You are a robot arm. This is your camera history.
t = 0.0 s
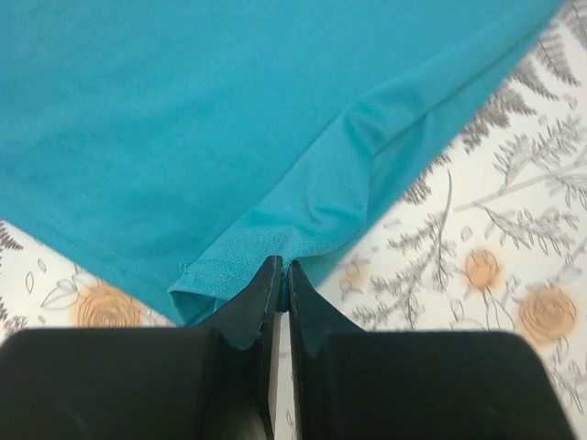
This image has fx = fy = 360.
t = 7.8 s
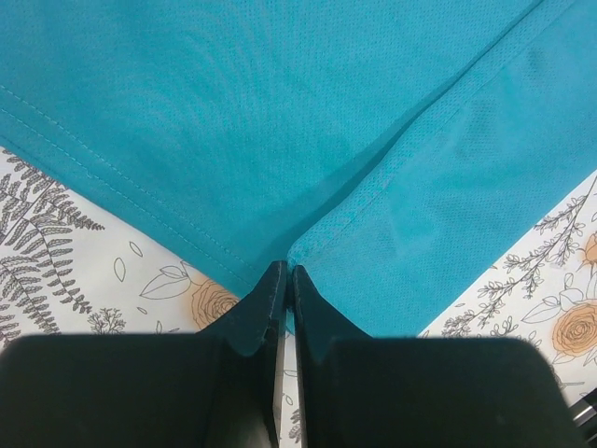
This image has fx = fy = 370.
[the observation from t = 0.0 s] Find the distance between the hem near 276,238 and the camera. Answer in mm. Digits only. 176
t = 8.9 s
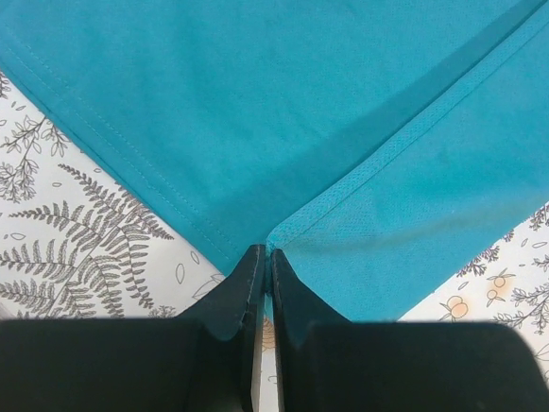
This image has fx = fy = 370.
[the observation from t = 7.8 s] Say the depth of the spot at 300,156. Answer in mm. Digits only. 168
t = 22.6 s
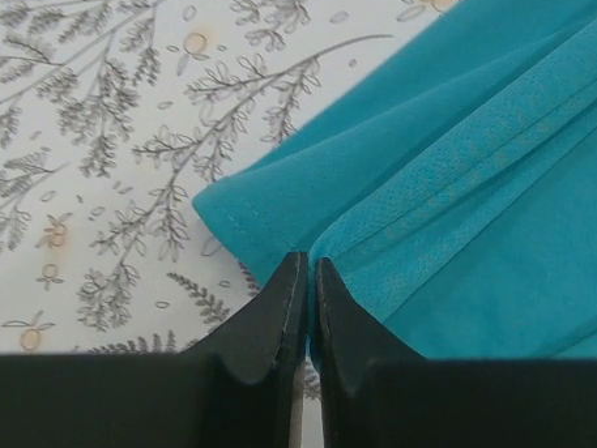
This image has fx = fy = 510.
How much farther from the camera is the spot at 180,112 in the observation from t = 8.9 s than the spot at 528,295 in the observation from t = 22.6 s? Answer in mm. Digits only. 33
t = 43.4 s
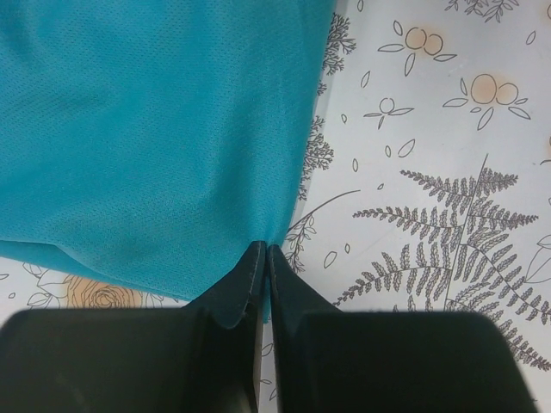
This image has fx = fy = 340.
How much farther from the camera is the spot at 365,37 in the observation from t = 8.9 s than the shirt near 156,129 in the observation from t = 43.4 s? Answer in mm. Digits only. 62
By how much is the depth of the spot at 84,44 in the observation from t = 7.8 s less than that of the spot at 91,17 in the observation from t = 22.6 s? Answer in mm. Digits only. 73
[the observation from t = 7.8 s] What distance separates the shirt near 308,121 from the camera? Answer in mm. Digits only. 164
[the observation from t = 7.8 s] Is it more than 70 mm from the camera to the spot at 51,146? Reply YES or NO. YES
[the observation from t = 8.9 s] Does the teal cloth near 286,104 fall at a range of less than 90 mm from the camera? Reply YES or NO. NO
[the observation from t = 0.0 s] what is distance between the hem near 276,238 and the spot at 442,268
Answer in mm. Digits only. 91
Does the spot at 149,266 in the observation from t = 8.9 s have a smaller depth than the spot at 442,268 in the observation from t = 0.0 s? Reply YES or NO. NO
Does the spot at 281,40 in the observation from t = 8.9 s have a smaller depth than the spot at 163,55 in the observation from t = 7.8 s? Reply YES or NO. NO
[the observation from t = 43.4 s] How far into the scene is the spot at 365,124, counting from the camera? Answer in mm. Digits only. 149
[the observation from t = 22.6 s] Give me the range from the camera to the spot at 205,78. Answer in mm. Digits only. 203
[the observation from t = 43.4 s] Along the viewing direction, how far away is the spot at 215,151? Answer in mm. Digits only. 137
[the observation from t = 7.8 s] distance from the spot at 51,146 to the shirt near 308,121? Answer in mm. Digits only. 109
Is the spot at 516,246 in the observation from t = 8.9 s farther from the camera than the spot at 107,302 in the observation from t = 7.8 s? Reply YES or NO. YES
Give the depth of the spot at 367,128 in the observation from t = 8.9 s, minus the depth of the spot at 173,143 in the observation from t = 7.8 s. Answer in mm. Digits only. 44
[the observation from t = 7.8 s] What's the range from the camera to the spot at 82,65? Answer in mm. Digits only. 146
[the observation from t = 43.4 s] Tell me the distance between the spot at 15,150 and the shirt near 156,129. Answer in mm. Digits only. 62
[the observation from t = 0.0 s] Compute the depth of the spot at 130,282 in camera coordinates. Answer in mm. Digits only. 209
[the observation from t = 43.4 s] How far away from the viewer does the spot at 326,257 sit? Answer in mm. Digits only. 152
